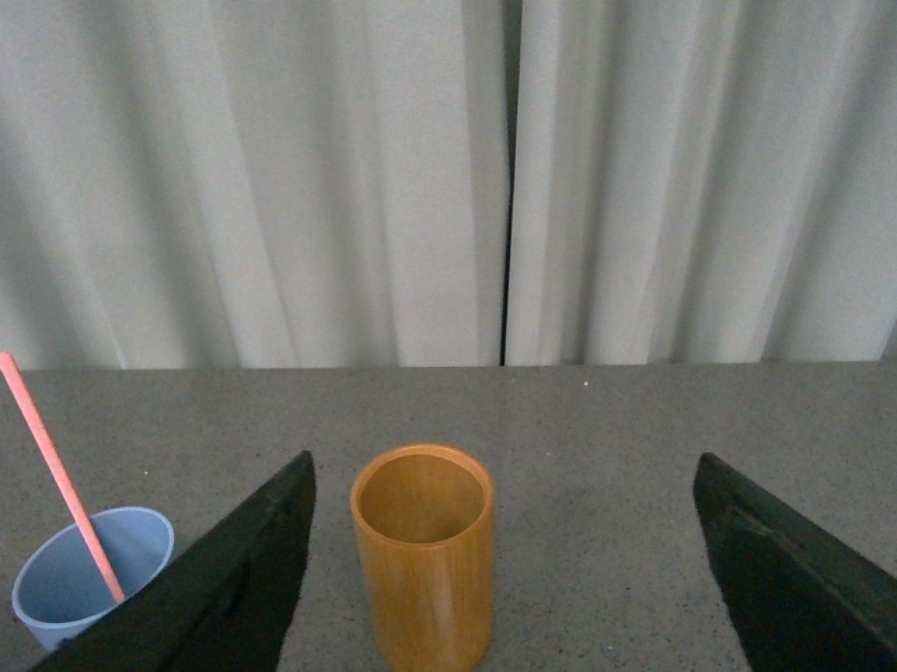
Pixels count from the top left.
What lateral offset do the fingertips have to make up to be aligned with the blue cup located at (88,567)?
left by 23.1 centimeters
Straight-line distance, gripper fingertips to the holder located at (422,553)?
20.4 centimeters
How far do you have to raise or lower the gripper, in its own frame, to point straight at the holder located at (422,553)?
down by 16.6 centimeters
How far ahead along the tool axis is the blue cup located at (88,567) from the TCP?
14.9 centimeters
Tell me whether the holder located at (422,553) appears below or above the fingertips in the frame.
below
